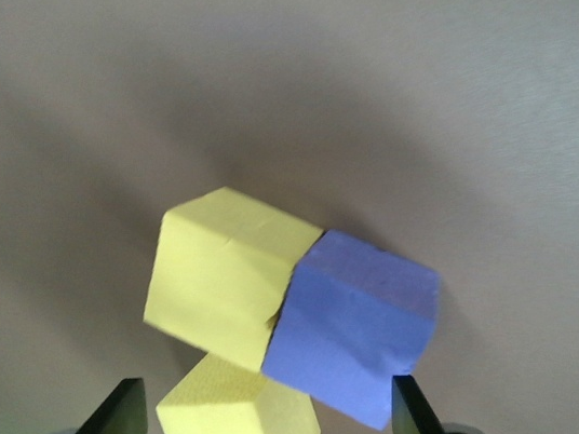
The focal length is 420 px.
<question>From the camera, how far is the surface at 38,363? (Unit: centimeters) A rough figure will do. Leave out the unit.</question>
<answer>32</answer>
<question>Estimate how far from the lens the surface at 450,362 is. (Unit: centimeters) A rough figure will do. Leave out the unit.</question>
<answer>22</answer>
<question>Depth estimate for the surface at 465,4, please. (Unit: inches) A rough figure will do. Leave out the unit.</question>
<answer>7</answer>
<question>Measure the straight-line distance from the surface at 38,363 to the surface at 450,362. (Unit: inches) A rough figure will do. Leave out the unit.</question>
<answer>12</answer>
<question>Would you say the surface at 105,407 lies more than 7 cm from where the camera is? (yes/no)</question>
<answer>Yes.</answer>
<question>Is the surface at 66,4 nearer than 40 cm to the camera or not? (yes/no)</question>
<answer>Yes.</answer>
